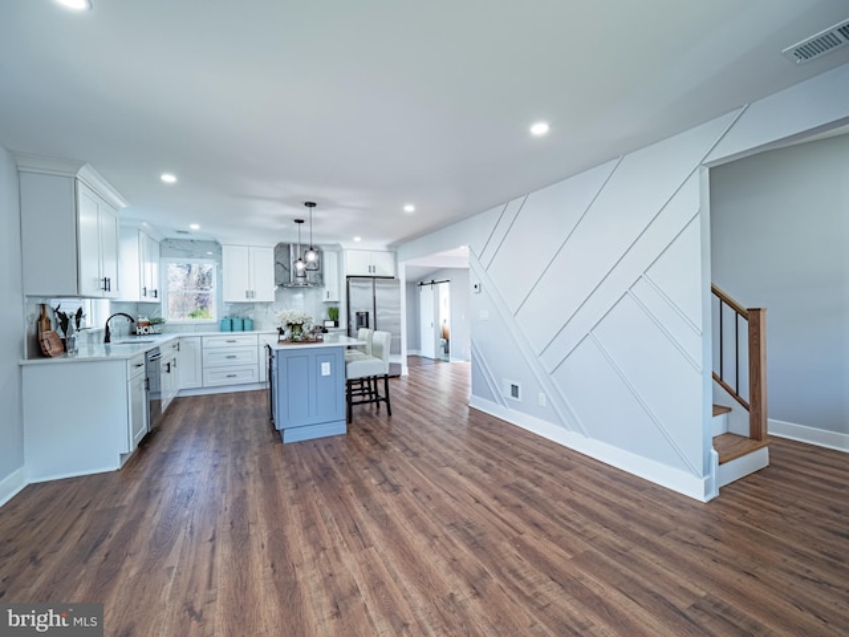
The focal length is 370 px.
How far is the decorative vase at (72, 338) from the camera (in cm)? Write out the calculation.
Endpoints: (71, 322), (71, 355)
Physical span ≈ 31.1 cm
Span in the image = 355 − 322 = 33 px
Distance = focal length × physical span ÷ span in the image = 370 × 31.1 ÷ 33 = 348.7 cm
